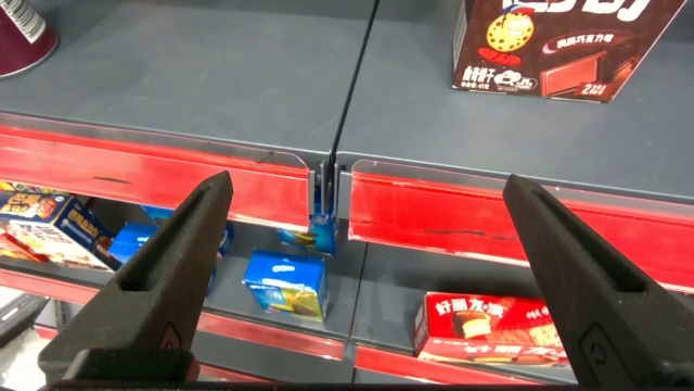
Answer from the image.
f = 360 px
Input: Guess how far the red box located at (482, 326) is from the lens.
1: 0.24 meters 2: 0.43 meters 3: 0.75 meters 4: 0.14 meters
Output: 2: 0.43 meters
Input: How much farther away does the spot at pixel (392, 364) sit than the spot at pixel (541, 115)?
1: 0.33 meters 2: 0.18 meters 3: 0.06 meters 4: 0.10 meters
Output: 1: 0.33 meters
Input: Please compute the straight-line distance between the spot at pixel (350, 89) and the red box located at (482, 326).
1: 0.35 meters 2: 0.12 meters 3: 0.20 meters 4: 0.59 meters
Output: 1: 0.35 meters
